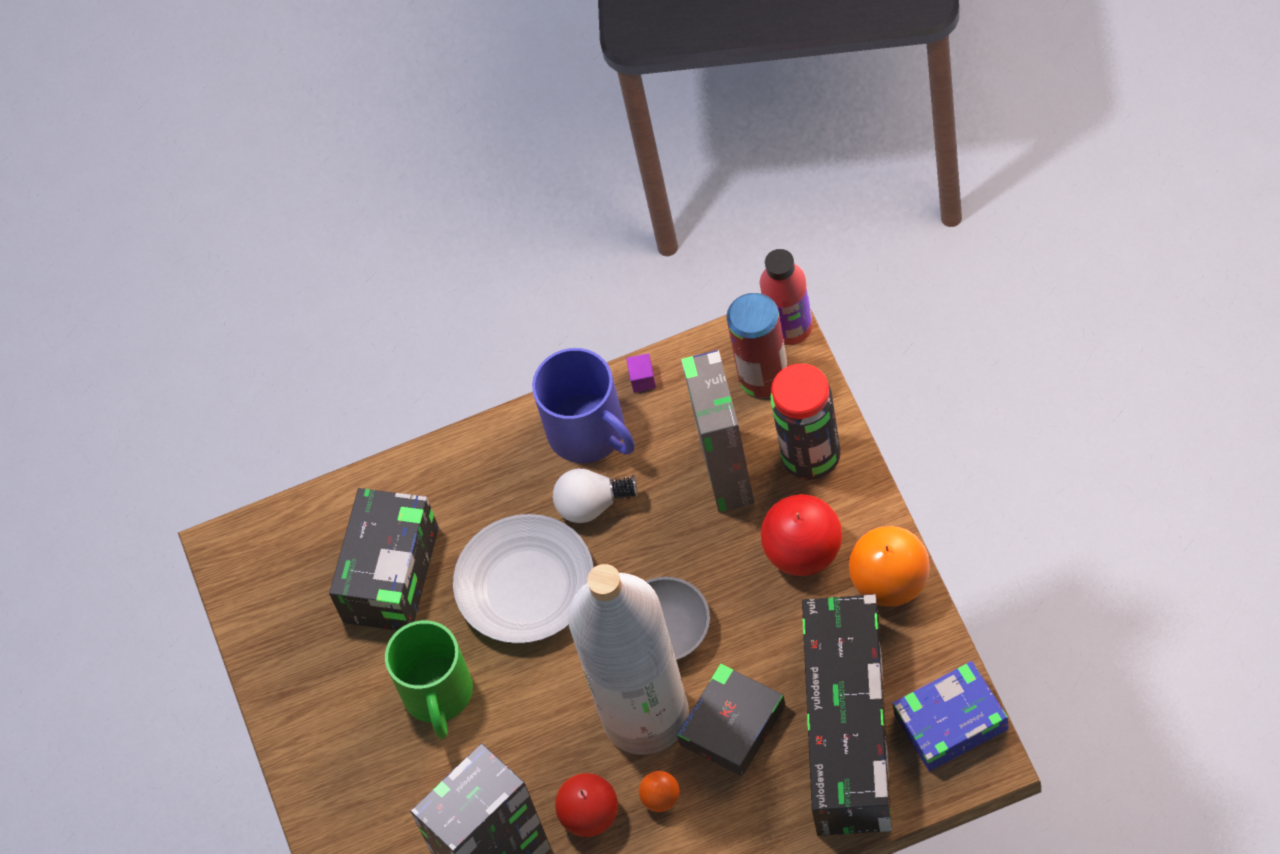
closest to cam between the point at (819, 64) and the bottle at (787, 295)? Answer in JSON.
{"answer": "bottle at (787, 295)"}

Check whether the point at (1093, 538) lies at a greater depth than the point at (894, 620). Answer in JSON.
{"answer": true}

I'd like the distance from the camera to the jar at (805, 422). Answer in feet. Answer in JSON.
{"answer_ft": 10.8}

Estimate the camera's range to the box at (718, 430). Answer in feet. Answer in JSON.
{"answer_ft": 10.7}

